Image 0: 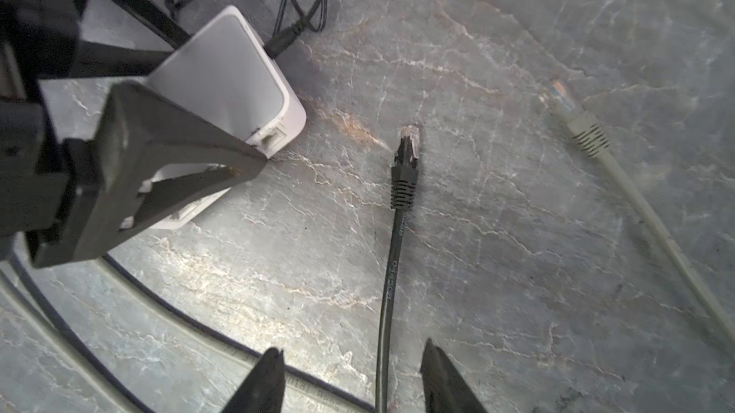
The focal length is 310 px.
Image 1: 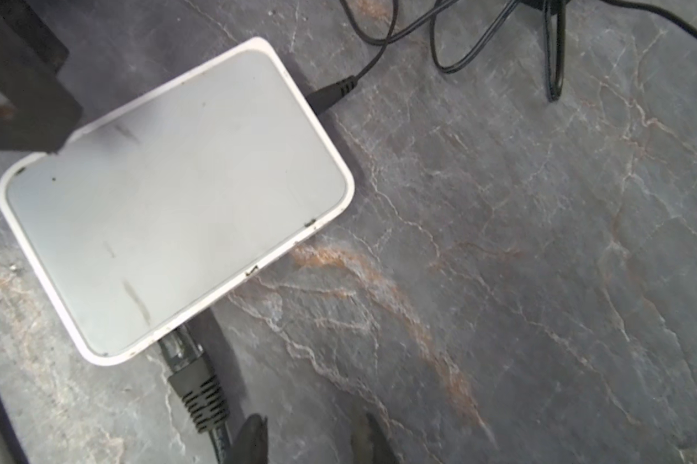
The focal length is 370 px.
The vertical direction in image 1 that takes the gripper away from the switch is down.
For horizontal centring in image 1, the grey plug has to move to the right.
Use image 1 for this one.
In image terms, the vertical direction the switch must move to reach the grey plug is down.
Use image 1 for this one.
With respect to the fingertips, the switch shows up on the left side of the frame.
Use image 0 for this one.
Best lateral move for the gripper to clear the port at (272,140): right.
